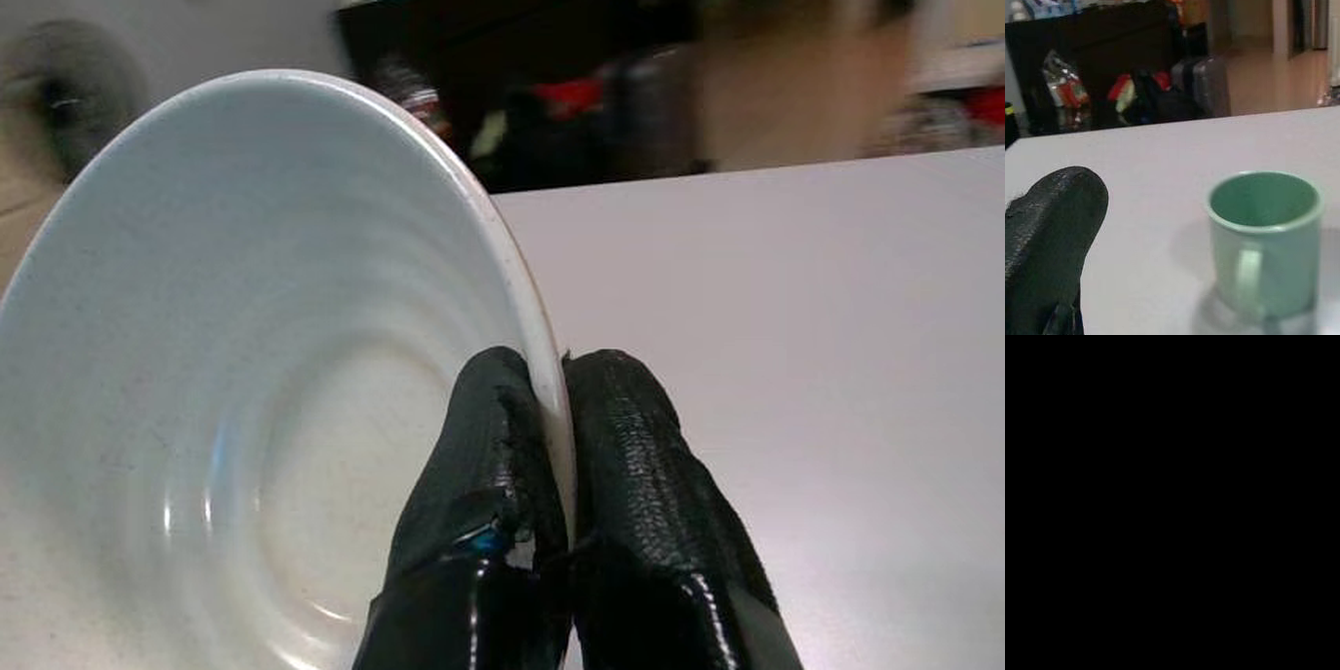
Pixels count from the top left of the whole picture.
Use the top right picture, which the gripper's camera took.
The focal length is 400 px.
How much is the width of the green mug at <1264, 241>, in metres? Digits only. 0.073
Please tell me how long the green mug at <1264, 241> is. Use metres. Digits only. 0.107
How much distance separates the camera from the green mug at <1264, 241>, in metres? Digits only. 0.239
